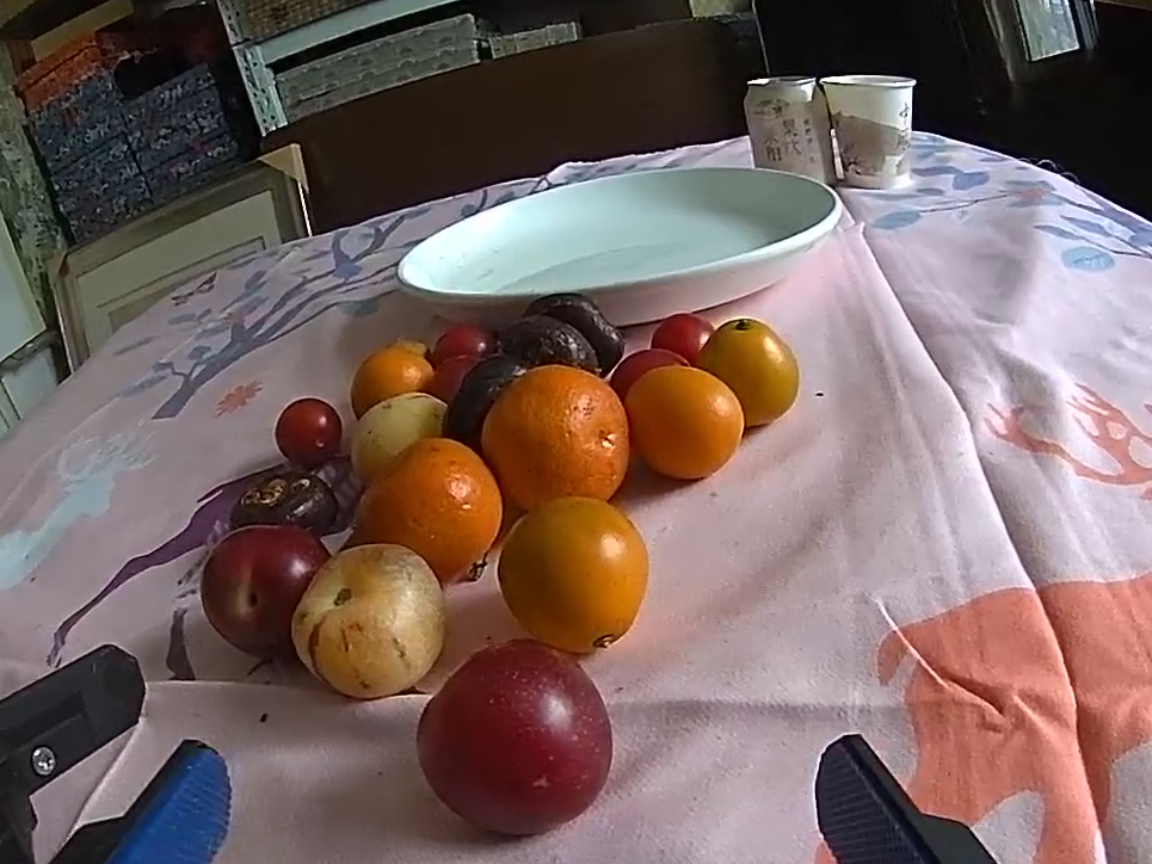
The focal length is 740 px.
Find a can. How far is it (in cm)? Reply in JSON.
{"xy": [781, 127], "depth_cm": 45.8}
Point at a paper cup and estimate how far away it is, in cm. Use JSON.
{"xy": [870, 111], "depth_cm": 42.2}
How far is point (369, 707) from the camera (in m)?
0.18
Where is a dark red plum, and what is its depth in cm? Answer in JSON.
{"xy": [516, 735], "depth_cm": 13.1}
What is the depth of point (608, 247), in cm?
44.7
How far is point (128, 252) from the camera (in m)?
1.29
